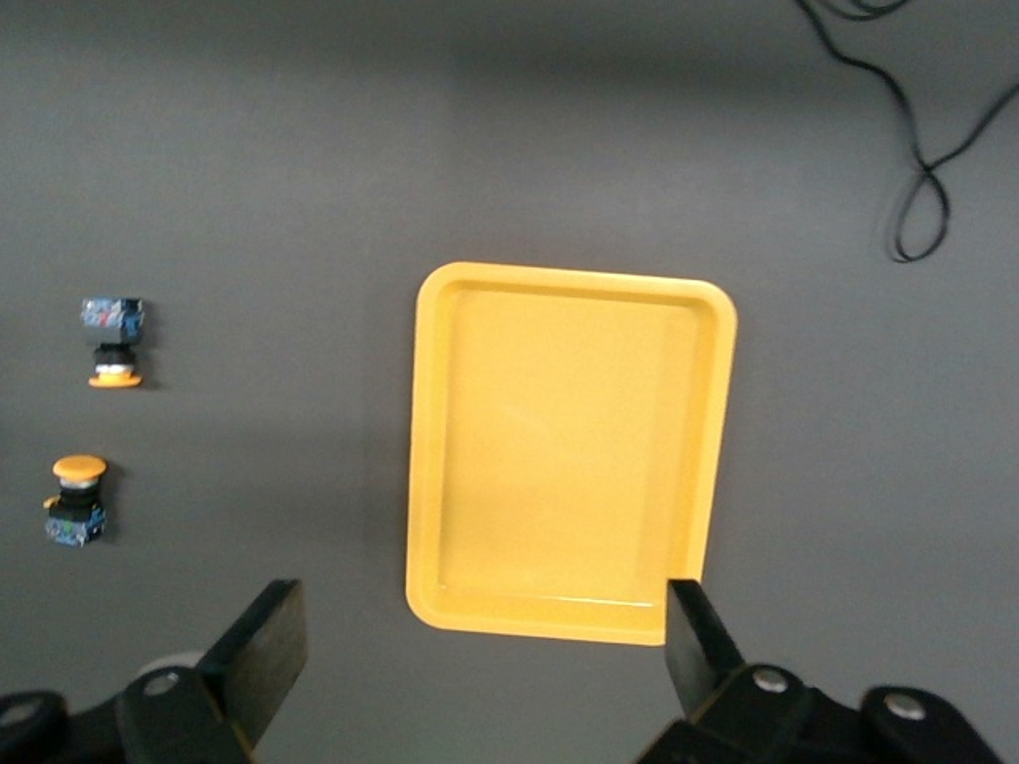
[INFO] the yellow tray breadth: 266 mm
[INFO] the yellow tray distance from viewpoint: 559 mm
